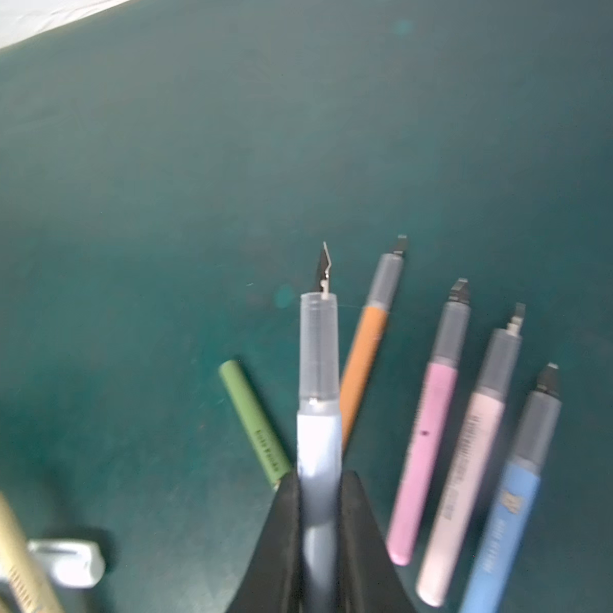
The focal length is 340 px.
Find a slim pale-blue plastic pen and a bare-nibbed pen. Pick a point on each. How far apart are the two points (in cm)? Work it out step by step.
Slim pale-blue plastic pen: pixel (523, 471), depth ≈ 13.7 cm
Bare-nibbed pen: pixel (319, 418), depth ≈ 8.7 cm
Gap in the image plane ≈ 8.8 cm
Depth gap = 13.7 - 8.7 = 5.0 cm
Total distance = sqrt(gap in the image plane^2 + depth gap^2) = sqrt(8.8^2 + 5.0^2) = 10.1 cm
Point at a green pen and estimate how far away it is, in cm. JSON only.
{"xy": [270, 454], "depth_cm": 16.9}
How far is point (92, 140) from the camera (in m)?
0.327
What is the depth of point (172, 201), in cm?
26.7
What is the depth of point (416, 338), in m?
0.178
